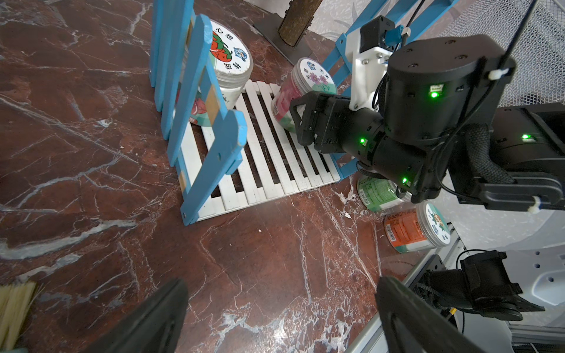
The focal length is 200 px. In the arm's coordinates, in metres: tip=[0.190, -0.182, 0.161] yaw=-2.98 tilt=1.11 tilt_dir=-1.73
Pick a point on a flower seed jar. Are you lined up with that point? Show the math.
Flower seed jar: at (317, 79)
Where the gripper would land if it went straight down: (202, 296)
Error right in the picture ≈ 0.097 m
Error up in the picture ≈ 0.279 m
Picture right, in the arm's axes = (cos(yaw), sin(yaw)) = (cos(-2.98), sin(-2.98)) = (-0.987, -0.161)
Picture up, in the arm's axes = (-sin(yaw), cos(yaw)) = (0.161, -0.987)
Move = error right × picture right + error up × picture up = 0.097 × (-0.987, -0.161) + 0.279 × (0.161, -0.987) = (-0.051, -0.291) m
New position = tip + move = (0.190, -0.182) + (-0.051, -0.291) = (0.139, -0.473) m
Length of the move = √((-0.051)² + (-0.291)²) = 0.295 m
Lined up (within 0.02 m)? 0.295 ≥ 0.02, so no
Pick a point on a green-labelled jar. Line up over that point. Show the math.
Green-labelled jar: at (377, 192)
Where the gripper would land if it went straight down: (202, 296)
Error right in the picture ≈ 0.296 m
Error up in the picture ≈ 0.171 m
Picture right, in the arm's axes = (cos(yaw), sin(yaw)) = (cos(-2.98), sin(-2.98)) = (-0.987, -0.161)
Picture up, in the arm's axes = (-sin(yaw), cos(yaw)) = (0.161, -0.987)
Move = error right × picture right + error up × picture up = 0.296 × (-0.987, -0.161) + 0.171 × (0.161, -0.987) = (-0.265, -0.216) m
New position = tip + move = (0.190, -0.182) + (-0.265, -0.216) = (-0.075, -0.398) m
Length of the move = √((-0.265)² + (-0.216)²) = 0.342 m
Already lined up (within 0.02 m)? 0.342 ≥ 0.02, so no
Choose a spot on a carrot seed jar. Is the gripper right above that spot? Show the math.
Carrot seed jar: at (408, 232)
Where the gripper would land if it went straight down: (202, 296)
Error right in the picture ≈ 0.363 m
Error up in the picture ≈ 0.103 m
Picture right, in the arm's axes = (cos(yaw), sin(yaw)) = (cos(-2.98), sin(-2.98)) = (-0.987, -0.161)
Picture up, in the arm's axes = (-sin(yaw), cos(yaw)) = (0.161, -0.987)
Move = error right × picture right + error up × picture up = 0.363 × (-0.987, -0.161) + 0.103 × (0.161, -0.987) = (-0.342, -0.160) m
New position = tip + move = (0.190, -0.182) + (-0.342, -0.160) = (-0.152, -0.342) m
Length of the move = √((-0.342)² + (-0.160)²) = 0.378 m
Lined up (within 0.02 m)? 0.378 ≥ 0.02, so no
